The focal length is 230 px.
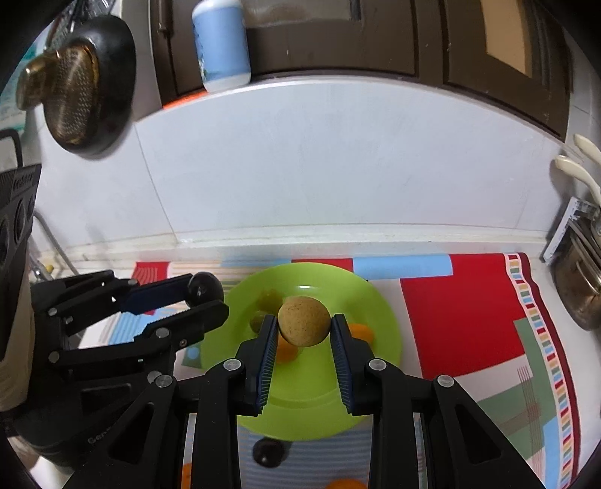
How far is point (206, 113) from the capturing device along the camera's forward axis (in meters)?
0.206

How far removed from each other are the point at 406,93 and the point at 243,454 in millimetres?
402

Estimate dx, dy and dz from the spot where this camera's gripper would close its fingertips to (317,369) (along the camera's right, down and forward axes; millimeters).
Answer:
(13, 79, 94)

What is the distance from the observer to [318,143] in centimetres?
23.4

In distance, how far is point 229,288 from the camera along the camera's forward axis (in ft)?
1.027

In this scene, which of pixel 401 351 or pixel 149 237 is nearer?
pixel 401 351

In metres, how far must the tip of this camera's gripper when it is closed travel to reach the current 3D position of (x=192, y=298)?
0.075

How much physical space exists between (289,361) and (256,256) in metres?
0.161

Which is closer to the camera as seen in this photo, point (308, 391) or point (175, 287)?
point (175, 287)

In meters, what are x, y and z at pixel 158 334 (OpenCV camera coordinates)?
(-0.072, 0.037, 0.094)

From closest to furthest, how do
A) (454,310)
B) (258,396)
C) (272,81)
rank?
(258,396), (272,81), (454,310)

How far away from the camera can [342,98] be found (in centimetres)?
19.7

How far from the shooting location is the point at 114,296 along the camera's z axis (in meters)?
0.111

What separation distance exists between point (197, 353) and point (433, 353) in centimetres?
28.2

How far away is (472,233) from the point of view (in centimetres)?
29.6

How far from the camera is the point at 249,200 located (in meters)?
0.289

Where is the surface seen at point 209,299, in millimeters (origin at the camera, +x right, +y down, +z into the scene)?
(-59, 26, 134)

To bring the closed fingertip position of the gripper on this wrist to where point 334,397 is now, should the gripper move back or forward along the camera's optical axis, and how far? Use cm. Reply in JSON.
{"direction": "forward", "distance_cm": 6.6}

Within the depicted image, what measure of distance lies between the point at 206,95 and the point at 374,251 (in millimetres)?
301

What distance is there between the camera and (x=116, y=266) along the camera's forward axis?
365 millimetres

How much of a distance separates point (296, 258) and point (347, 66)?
27.9cm

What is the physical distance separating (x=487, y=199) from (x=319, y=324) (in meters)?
0.329

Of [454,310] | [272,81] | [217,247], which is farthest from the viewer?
[217,247]

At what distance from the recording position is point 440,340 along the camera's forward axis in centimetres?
23.2

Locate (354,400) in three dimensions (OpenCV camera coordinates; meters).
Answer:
(0.017, 0.048, 0.066)

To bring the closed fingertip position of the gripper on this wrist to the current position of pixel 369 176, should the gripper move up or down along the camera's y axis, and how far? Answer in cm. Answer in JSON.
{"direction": "up", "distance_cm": 13.5}
